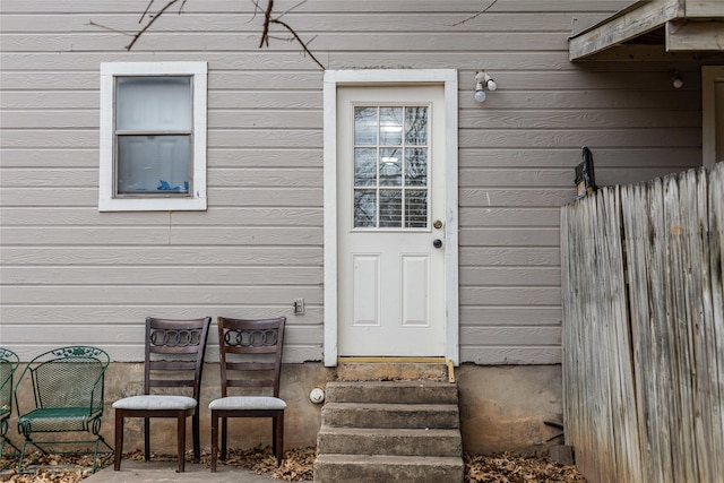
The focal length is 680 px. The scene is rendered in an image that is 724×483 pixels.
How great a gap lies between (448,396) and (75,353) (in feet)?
9.03

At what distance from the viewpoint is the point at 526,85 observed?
502 centimetres

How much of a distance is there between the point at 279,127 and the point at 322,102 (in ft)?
1.21

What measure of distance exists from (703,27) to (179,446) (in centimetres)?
407

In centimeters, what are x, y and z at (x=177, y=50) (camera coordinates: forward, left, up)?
(509, 138, 143)

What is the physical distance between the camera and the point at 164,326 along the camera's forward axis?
16.4 feet

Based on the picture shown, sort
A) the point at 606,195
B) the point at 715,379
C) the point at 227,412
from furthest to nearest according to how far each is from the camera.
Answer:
the point at 227,412 → the point at 606,195 → the point at 715,379

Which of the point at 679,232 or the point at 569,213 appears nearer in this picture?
the point at 679,232

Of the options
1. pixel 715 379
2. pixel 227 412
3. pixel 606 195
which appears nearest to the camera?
pixel 715 379

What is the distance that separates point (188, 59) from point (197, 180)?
0.91 meters

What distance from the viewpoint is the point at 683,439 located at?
2879 millimetres

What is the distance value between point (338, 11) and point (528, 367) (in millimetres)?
2976

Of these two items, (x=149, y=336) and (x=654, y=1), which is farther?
(x=149, y=336)

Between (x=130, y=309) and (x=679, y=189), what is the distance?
3.85 m

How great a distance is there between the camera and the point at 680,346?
9.50 feet

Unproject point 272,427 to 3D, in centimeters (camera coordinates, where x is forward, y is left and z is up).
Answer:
(499, 66, -136)

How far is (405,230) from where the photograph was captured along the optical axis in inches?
200

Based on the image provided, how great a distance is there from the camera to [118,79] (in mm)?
5129

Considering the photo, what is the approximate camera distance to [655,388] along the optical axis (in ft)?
10.4

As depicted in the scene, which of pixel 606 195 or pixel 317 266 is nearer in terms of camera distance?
pixel 606 195

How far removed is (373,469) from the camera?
4.13 m

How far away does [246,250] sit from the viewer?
505cm

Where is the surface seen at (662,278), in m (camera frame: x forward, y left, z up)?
(3.06, -1.35, -0.17)
